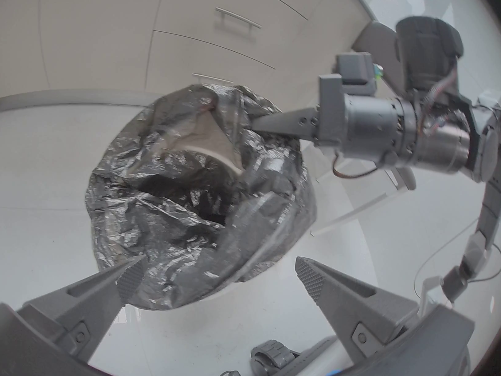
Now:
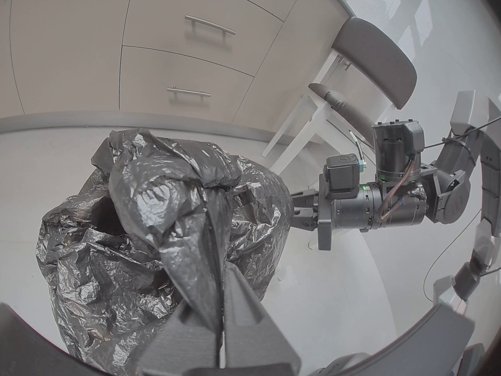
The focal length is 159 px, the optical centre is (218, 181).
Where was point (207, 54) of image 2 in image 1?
[232, 45]
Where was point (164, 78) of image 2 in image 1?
[190, 64]
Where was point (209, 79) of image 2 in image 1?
[232, 67]
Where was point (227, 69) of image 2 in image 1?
[250, 60]
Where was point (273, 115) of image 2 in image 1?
[289, 107]
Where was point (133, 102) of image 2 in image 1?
[158, 84]
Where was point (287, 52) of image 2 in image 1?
[308, 49]
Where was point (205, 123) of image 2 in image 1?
hidden
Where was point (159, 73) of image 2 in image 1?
[186, 58]
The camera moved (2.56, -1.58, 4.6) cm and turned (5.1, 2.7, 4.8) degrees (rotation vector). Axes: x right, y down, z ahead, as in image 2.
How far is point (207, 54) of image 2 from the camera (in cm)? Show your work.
Same point in image 1: (232, 45)
Lens distortion: too large to triangulate
Depth ~ 41.3 cm
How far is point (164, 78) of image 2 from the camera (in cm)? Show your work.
Same point in image 1: (190, 64)
Lens distortion: too large to triangulate
Depth ~ 43.9 cm
